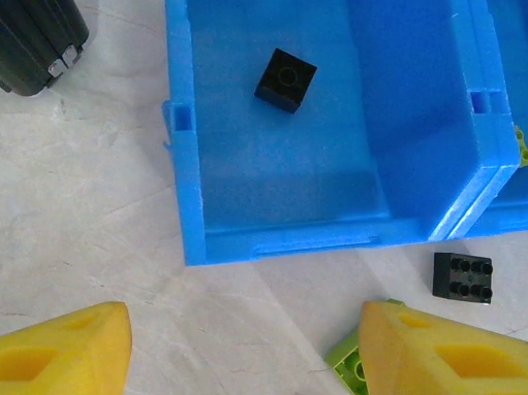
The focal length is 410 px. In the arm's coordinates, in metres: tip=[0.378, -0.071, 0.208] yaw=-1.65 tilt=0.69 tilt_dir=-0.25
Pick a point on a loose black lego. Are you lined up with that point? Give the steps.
Loose black lego: pixel (463, 276)
Going straight down, the gripper lands at: (205, 284)
Gap right in the picture: about 0.175 m
Gap up in the picture: about 0.003 m
Picture right, in the arm's axes = (cos(yaw), sin(yaw)) = (cos(-1.65), sin(-1.65)) = (-0.079, -0.997)
Picture up, in the arm's axes = (-sin(yaw), cos(yaw)) = (0.997, -0.079)
Move = gap right * picture right + gap up * picture up = 0.175 * (-0.079, -0.997) + 0.003 * (0.997, -0.079) = (-0.011, -0.175) m
New position = tip + move = (0.378, -0.071) + (-0.011, -0.175) = (0.367, -0.246) m
Distance to move = sqrt((-0.011)^2 + (-0.175)^2) = 0.175 m
Lined up (within 0.02 m)? 0.175 >= 0.02, so no
